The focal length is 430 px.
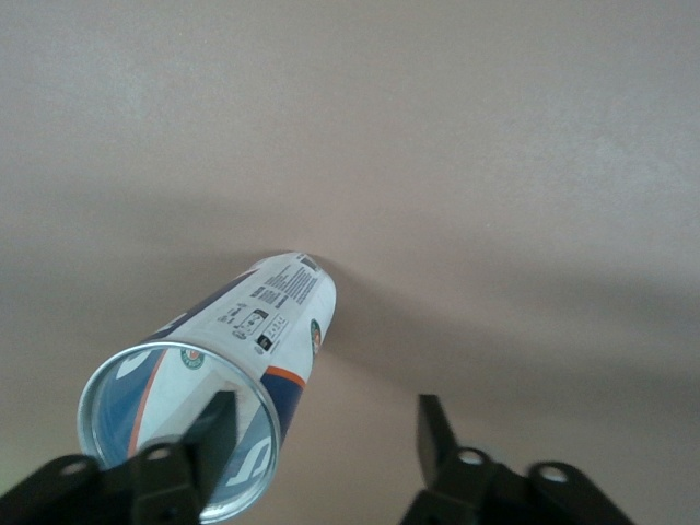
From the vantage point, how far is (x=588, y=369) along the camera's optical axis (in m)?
0.35

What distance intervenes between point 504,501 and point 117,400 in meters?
0.14

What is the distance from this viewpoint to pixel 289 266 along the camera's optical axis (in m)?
0.29

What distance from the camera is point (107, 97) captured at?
1.096 feet

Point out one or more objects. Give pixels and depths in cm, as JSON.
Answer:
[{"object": "can", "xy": [257, 328], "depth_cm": 18.2}]

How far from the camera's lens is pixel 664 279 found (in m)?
0.33

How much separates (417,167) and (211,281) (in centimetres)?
19.4

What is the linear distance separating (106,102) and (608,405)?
0.48m

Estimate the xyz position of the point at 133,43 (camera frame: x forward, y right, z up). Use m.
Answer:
(0.324, -0.169, 0.173)

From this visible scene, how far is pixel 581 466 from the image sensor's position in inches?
14.50

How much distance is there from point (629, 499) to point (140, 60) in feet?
1.81

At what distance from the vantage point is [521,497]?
4.10 inches

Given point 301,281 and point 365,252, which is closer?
point 301,281

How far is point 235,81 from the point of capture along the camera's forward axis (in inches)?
12.77

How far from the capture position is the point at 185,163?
340 mm

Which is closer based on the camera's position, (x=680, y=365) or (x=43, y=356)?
(x=680, y=365)

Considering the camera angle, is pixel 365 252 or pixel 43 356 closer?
pixel 365 252

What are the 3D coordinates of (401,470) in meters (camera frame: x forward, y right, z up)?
(0.382, 0.044, -0.185)
